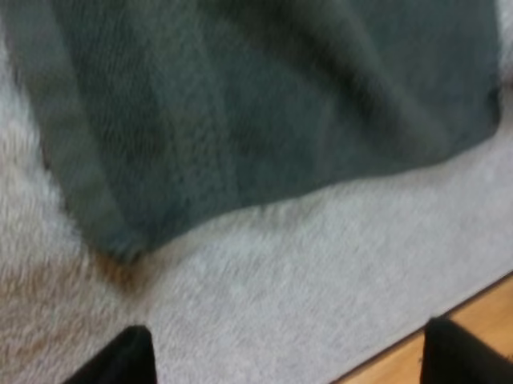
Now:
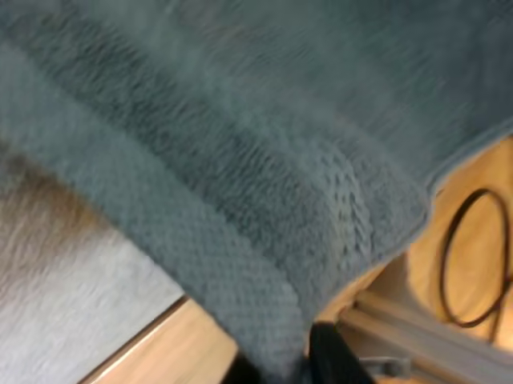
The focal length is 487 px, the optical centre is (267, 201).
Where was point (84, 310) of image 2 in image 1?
out of view
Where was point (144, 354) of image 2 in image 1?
out of view
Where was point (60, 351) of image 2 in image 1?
out of view
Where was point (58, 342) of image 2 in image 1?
out of view
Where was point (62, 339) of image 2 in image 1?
out of view
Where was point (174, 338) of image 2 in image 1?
out of view
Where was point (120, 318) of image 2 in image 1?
out of view
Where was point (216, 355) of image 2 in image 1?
out of view
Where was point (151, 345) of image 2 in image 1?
out of view
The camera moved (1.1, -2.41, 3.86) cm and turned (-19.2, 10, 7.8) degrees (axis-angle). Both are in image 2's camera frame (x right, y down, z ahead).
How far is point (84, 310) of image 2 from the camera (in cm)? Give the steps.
In image 1: out of view, so can't triangulate
Estimated depth ~ 19.5 cm
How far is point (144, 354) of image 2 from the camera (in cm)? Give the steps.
In image 1: out of view, so can't triangulate
Estimated depth ~ 22.2 cm
